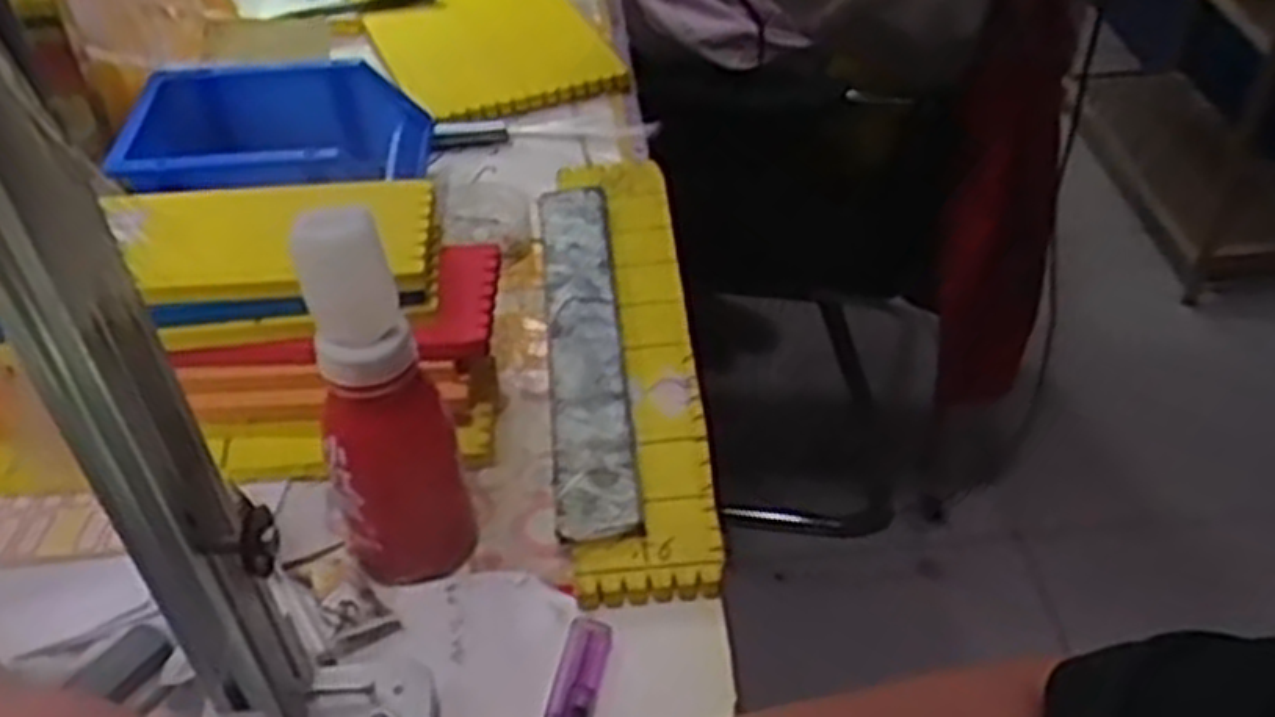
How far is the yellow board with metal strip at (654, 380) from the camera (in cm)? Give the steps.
Endpoints: (632, 160), (646, 603)
Actual size ≈ 24.2 cm
Apparent size = √((646 − 632)² + (603 − 160)²) = 443 px
Focal length ≈ 1190 px
Distance = focal length × actual size ÷ apparent size = 1190 × 24.2 ÷ 443 = 65.0 cm
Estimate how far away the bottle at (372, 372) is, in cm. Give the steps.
Endpoints: (331, 207), (423, 582)
Actual size ≈ 16.4 cm
Apparent size = √((423 − 331)² + (582 − 207)²) = 386 px
Distance = focal length × actual size ÷ apparent size = 1190 × 16.4 ÷ 386 = 50.6 cm
